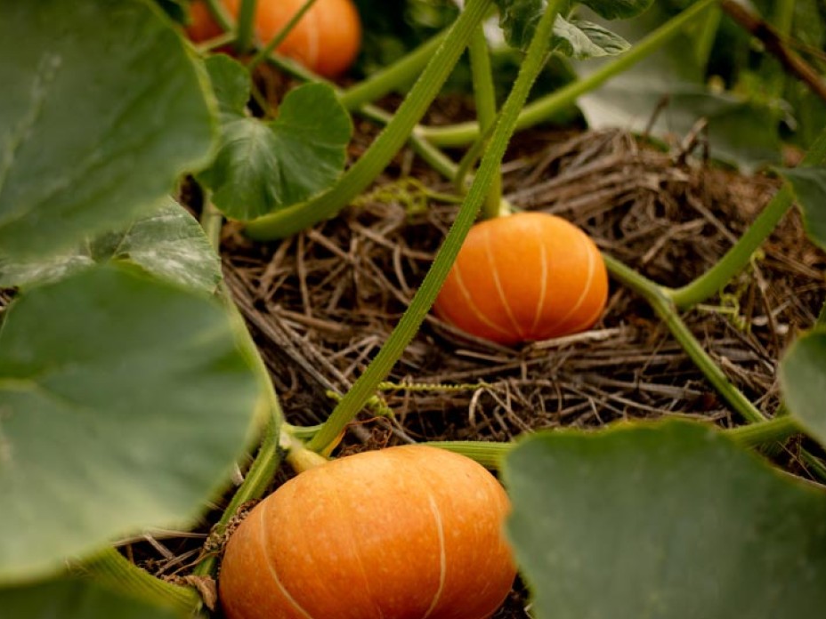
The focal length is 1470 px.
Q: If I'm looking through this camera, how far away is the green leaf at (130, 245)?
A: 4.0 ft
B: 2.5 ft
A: A
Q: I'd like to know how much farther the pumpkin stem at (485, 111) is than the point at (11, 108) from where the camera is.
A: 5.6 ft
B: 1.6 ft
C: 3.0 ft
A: B
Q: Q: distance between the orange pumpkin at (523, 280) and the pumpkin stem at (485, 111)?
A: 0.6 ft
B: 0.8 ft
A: A
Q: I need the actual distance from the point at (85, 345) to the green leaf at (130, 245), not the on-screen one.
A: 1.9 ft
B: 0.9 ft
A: B
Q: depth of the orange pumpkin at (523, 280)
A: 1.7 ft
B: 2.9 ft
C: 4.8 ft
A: C
